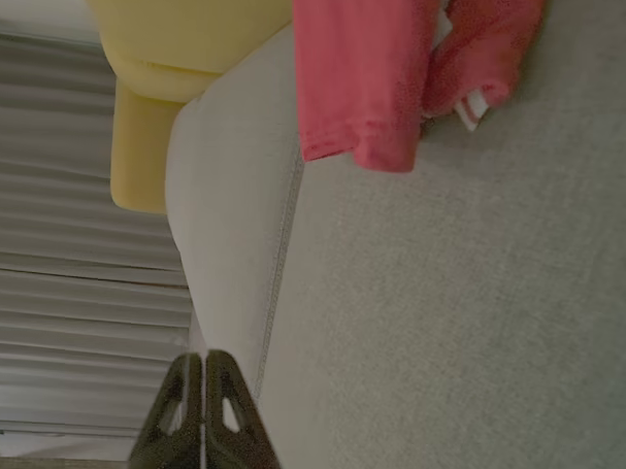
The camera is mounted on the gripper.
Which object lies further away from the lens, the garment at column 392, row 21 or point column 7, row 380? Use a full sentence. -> When the garment at column 392, row 21 and point column 7, row 380 are compared by camera distance, the farther is point column 7, row 380.
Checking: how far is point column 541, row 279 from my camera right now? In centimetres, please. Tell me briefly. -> Point column 541, row 279 lies at roughly 16.8cm from the camera.
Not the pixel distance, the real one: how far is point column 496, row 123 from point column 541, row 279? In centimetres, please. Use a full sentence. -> Between point column 496, row 123 and point column 541, row 279, the distance is 6.0cm.
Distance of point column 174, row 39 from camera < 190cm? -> Yes.
